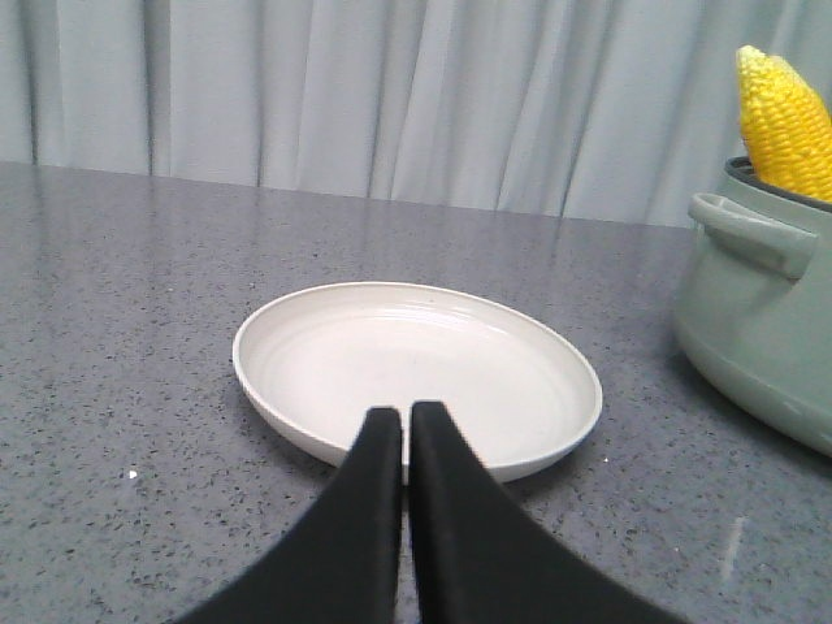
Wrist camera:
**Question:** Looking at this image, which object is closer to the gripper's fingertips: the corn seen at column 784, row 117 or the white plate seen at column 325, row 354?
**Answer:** The white plate.

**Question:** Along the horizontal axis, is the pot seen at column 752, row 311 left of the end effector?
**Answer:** No.

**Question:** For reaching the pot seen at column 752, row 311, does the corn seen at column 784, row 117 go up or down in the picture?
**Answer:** Down.

